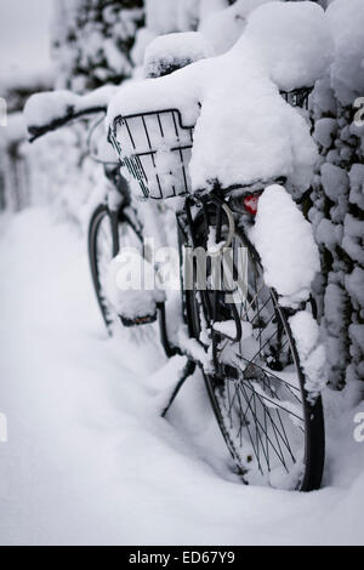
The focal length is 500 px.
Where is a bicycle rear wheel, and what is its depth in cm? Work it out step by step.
Location: (259, 382)
Edges: (212, 217), (293, 486)
Span in pixels = √((293 − 212)² + (486 − 217)²) = 281 px
True span ≈ 69.8 cm
Distance = focal length × true span ÷ span in pixels = 500 × 69.8 ÷ 281 = 124.2 cm
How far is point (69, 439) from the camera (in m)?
1.348
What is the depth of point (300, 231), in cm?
97.7
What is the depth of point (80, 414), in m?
1.465
